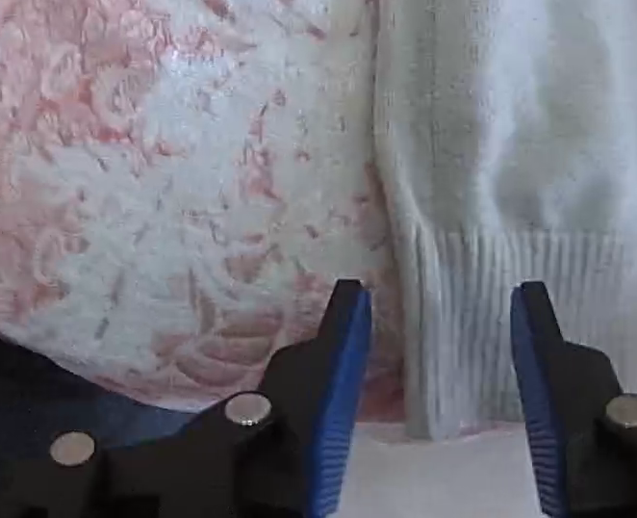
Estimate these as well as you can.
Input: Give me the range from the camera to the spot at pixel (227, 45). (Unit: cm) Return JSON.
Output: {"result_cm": 13.8}
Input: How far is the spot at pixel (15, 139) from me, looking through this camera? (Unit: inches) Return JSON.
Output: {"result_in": 5.1}
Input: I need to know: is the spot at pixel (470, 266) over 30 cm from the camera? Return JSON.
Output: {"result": false}
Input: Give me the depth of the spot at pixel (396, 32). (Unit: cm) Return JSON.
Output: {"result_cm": 13.7}
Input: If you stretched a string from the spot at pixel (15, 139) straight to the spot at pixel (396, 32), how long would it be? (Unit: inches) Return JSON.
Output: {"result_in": 3.9}
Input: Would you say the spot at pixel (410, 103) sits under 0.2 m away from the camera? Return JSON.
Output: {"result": true}
